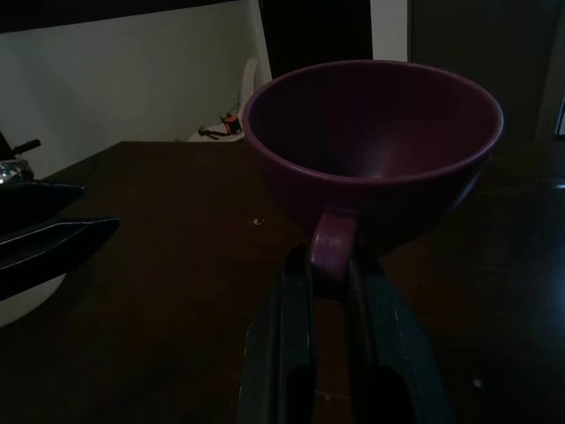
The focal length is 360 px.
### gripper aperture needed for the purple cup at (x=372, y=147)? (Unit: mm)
About 83 mm

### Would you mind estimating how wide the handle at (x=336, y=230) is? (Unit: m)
About 0.01 m

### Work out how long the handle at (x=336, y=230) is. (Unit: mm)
About 25 mm

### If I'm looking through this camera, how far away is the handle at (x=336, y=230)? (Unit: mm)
About 99 mm

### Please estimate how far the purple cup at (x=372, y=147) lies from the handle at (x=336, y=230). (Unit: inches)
About 3 in

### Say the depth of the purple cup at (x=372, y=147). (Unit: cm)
About 17 cm

